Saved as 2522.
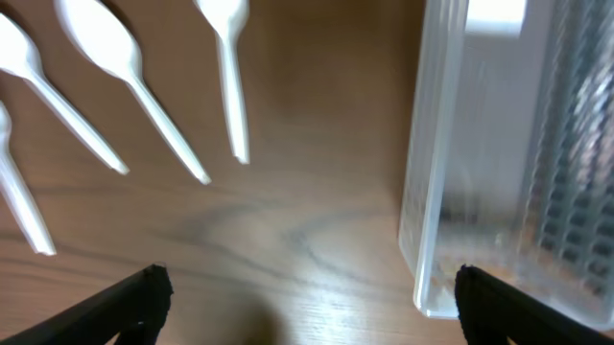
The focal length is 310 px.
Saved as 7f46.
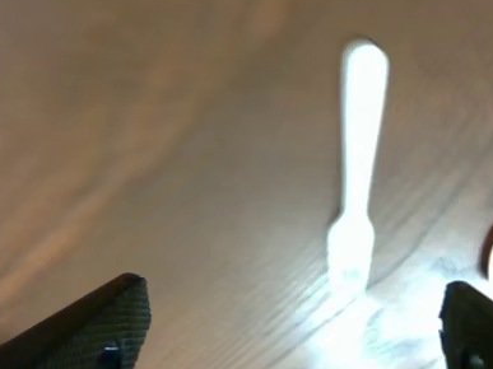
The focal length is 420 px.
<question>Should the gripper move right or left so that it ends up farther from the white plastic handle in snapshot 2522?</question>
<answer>right</answer>
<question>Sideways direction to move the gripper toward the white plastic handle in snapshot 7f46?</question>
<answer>right</answer>
